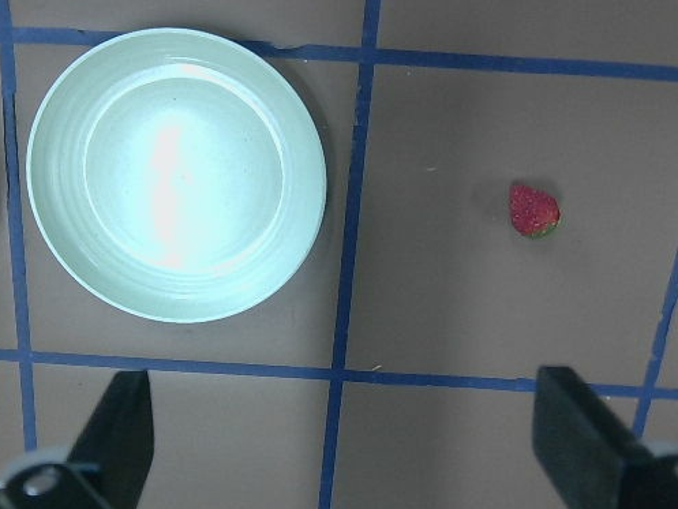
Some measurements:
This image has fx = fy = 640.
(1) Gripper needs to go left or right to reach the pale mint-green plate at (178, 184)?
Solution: left
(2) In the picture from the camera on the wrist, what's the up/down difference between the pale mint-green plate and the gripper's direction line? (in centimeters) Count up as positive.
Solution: 1.0
